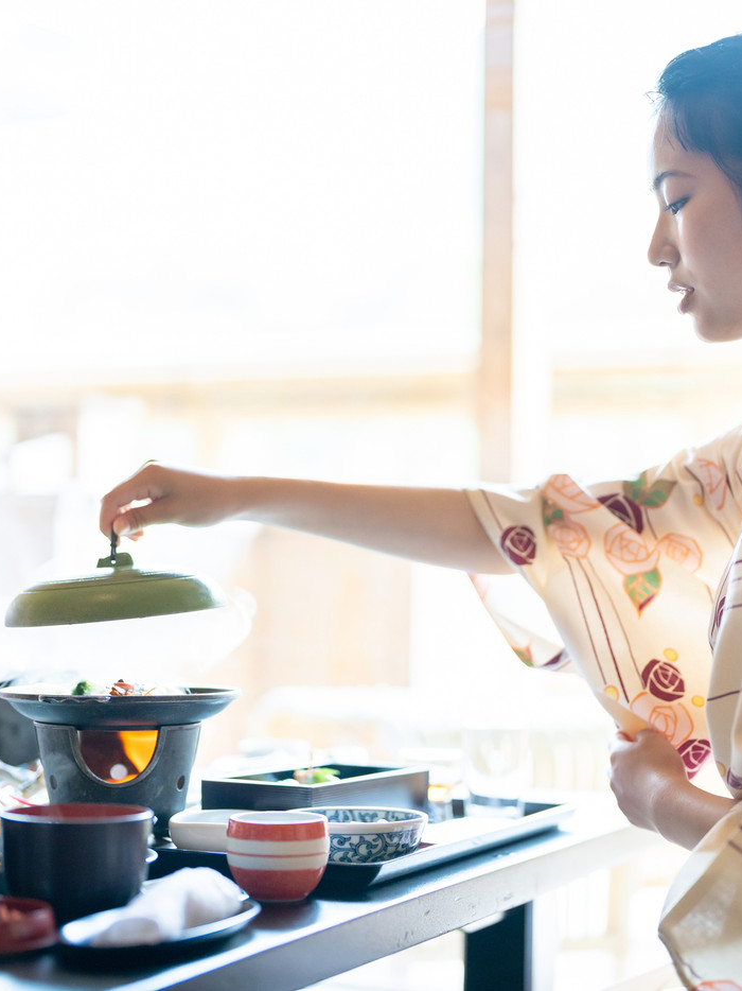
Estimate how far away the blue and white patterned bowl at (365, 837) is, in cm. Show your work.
Edge pixels: (302, 811), (418, 811)
Actual span: about 9.7 cm
Span in pixels = 418 - 302 = 116 px
Focal length: about 1270 px
Depth = focal length * actual span / span in pixels = 1270 * 9.7 / 116 = 106.2 cm
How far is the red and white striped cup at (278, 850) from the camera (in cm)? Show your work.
Edge pixels: (226, 856), (328, 856)
Actual span: about 7.6 cm
Span in pixels = 328 - 226 = 102 px
Depth = focal length * actual span / span in pixels = 1270 * 7.6 / 102 = 94.6 cm
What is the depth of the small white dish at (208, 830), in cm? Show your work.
Edge pixels: (169, 834), (247, 811)
Actual span: about 6.9 cm
Span in pixels = sqrt((247 - 169)^2 + (834 - 811)^2) = 81 px
Depth = focal length * actual span / span in pixels = 1270 * 6.9 / 81 = 108.2 cm
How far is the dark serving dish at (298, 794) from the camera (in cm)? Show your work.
Edge pixels: (200, 785), (428, 787)
Actual span: about 21.7 cm
Span in pixels = sqrt((428 - 200)^2 + (787 - 785)^2) = 228 px
Depth = focal length * actual span / span in pixels = 1270 * 21.7 / 228 = 120.9 cm
